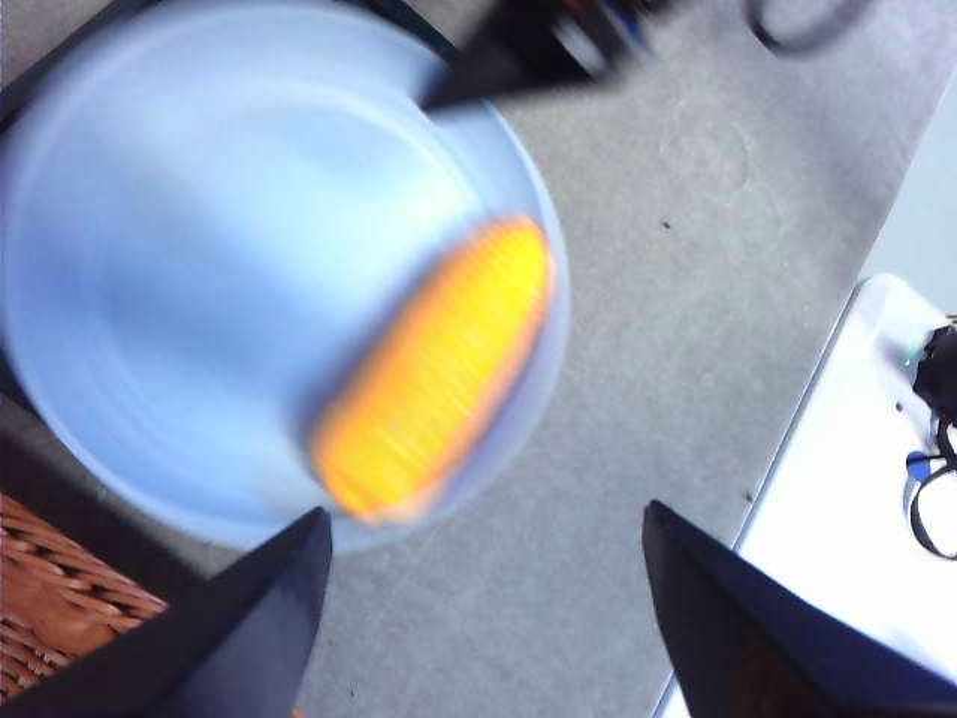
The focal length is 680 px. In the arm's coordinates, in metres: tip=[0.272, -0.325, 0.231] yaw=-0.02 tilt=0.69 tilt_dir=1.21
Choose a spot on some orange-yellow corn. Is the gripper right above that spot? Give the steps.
Orange-yellow corn: at (423, 397)
Going straight down, the gripper lands at: (376, 545)
Gap right in the image ≈ 0.012 m
Gap up in the image ≈ 0.057 m
Image right, in the arm's axes = (cos(yaw), sin(yaw)) = (cos(-0.02), sin(-0.02)) = (1.000, -0.020)
Image up, in the arm's axes = (-sin(yaw), cos(yaw)) = (0.020, 1.000)
Move = gap right × image right + gap up × image up = 0.012 × (1.000, -0.020) + 0.057 × (0.020, 1.000) = (0.013, 0.057) m
Goal = tip + move = (0.272, -0.325) + (0.013, 0.057) = (0.285, -0.268) m
Length of the move = √(0.013² + 0.057²) = 0.058 m
Lined up (within 0.02 m)? 0.058 ≥ 0.02, so no
